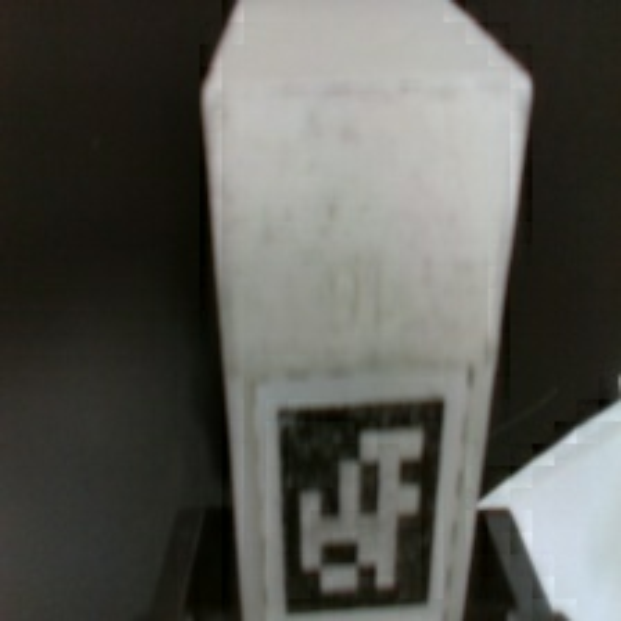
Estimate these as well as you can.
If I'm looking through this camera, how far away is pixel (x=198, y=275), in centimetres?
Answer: Approx. 7.7 cm.
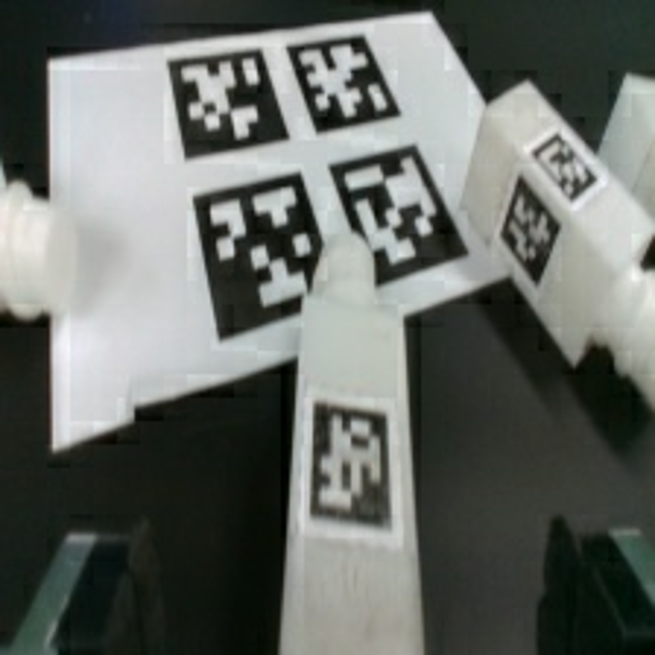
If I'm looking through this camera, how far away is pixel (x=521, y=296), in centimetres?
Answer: Approx. 19.1 cm.
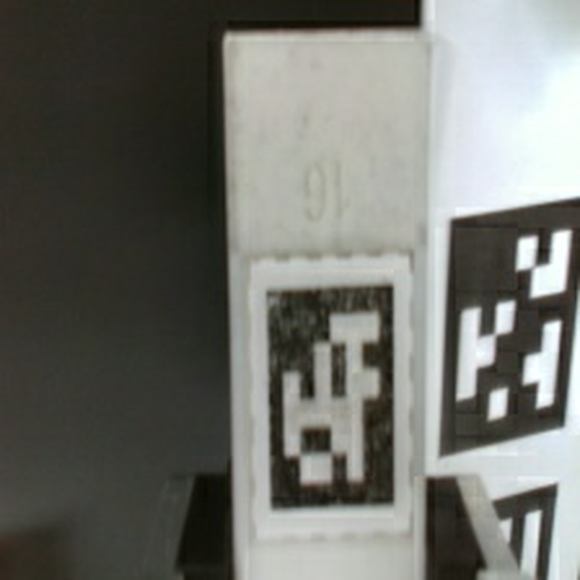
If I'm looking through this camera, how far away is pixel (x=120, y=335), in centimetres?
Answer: Approx. 11.9 cm.
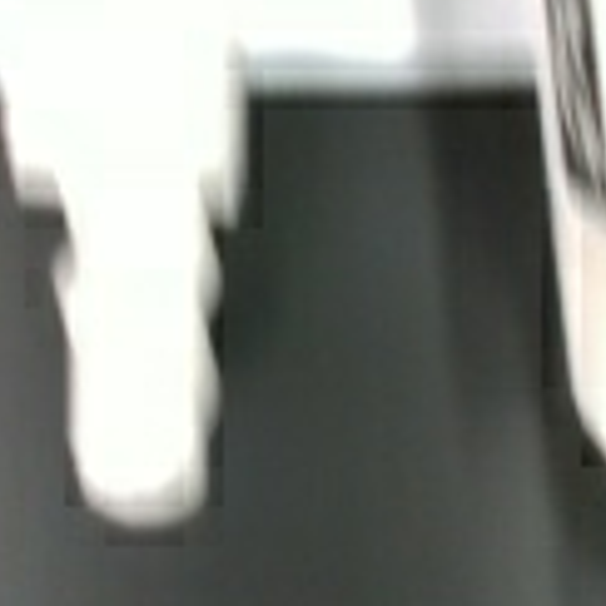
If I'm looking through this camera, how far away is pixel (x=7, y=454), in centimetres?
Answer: Approx. 14.6 cm.
